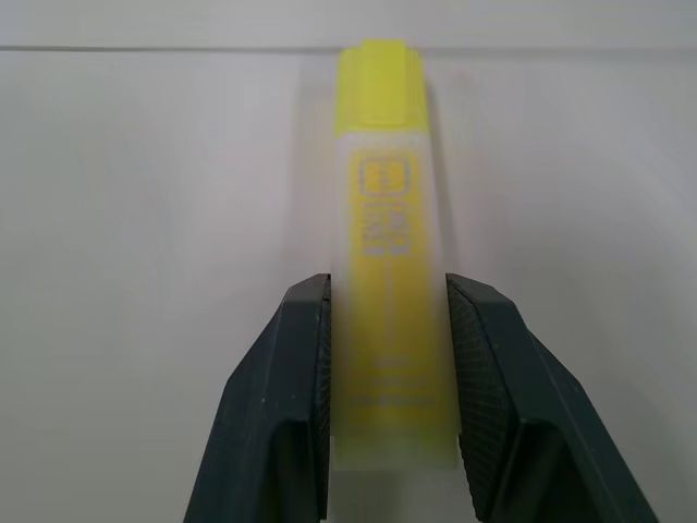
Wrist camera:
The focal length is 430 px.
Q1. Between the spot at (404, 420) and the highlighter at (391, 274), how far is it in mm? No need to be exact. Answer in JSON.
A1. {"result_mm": 28}

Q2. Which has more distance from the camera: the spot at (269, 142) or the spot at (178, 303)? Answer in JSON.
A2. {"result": "spot at (269, 142)"}

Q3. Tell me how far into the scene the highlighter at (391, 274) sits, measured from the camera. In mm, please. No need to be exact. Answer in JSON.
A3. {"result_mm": 86}

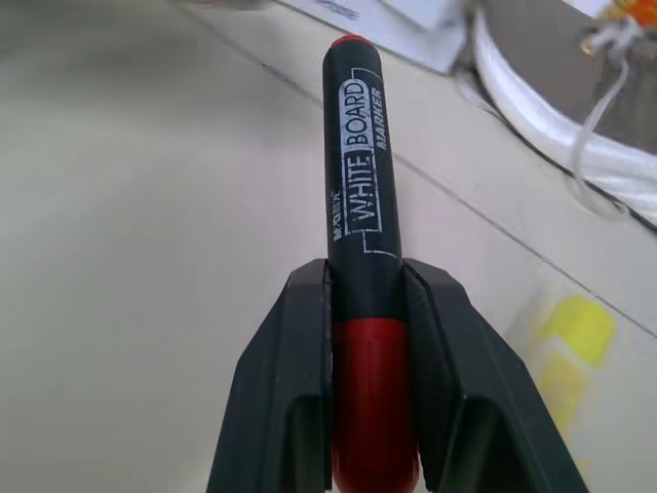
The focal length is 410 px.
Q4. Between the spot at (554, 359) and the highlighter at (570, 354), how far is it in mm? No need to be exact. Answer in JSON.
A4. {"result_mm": 11}

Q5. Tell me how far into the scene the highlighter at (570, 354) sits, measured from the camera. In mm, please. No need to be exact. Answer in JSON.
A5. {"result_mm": 169}

